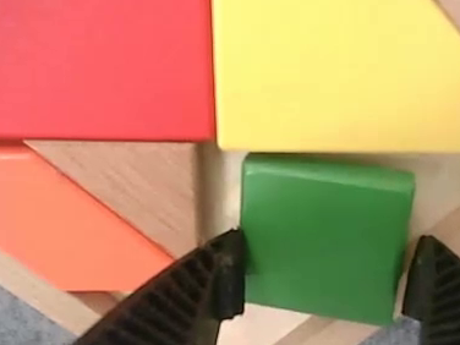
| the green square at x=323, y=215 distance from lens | 12 cm |
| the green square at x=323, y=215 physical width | 4 cm |
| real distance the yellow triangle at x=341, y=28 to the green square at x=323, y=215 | 4 cm |
